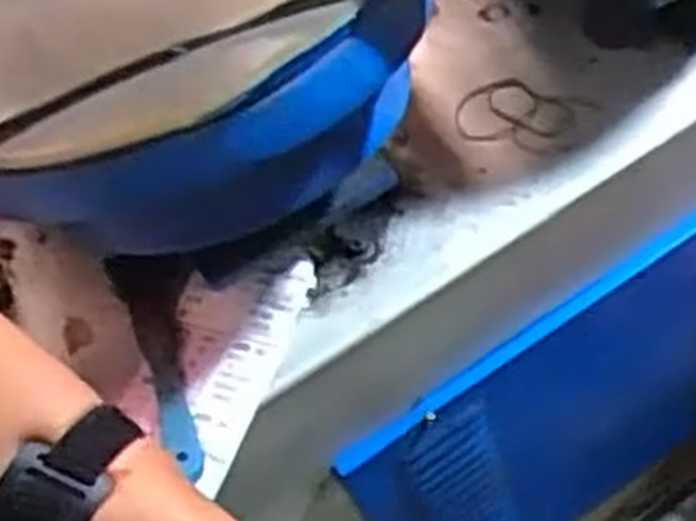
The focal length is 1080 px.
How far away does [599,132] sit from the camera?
0.729 meters

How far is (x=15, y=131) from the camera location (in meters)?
0.524

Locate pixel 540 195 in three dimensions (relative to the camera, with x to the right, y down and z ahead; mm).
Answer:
(128, -44, 717)

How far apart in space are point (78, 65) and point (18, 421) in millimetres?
169

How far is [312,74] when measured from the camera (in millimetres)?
528

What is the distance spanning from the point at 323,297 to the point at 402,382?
0.088m

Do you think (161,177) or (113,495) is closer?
(113,495)

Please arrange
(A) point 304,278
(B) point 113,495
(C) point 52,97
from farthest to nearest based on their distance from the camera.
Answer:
(A) point 304,278 → (C) point 52,97 → (B) point 113,495

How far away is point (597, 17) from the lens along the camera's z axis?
2.706 feet

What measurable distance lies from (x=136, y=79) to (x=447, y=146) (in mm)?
293

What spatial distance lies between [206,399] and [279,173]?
0.629ft

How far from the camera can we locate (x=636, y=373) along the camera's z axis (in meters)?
0.920

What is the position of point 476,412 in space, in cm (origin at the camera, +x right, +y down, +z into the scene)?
(9.8, 11.7, 81.8)

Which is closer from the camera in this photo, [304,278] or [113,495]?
[113,495]

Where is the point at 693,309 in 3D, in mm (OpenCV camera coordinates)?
(300, 41, 905)

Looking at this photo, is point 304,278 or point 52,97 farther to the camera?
point 304,278

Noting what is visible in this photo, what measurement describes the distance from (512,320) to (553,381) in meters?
0.113

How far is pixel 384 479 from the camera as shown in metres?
0.813

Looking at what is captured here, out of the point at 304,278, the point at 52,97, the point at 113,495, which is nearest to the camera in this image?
the point at 113,495

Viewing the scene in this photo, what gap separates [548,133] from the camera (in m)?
0.748

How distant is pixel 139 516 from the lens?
43.5 centimetres

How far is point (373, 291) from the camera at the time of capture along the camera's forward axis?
27.77 inches

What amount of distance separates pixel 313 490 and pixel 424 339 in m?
0.156
